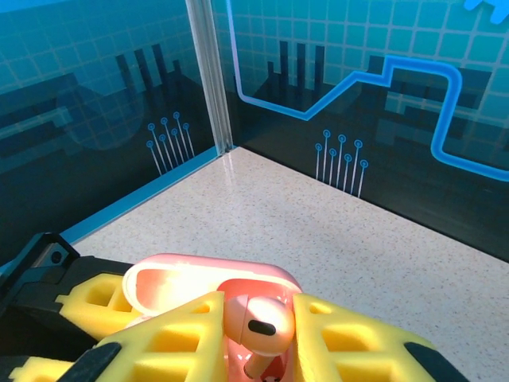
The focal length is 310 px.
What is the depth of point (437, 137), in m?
0.50
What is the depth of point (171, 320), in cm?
7.3
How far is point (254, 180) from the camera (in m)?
0.76
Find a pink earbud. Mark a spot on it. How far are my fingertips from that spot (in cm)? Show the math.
Where the fingertips would meet: pixel (260, 309), depth ≈ 9.3 cm
Pink earbud: pixel (258, 322), depth ≈ 8.2 cm
Ahead = object depth − fingertip depth = 8.2 − 9.3 = -1.1 cm
Right of the fingertips ≈ -0.1 cm
Down from the fingertips ≈ -0.1 cm
Total distance = √(ahead² + right² + down²) = √((-1.1)² + (-0.1)² + (-0.1)²) = 1.1 cm
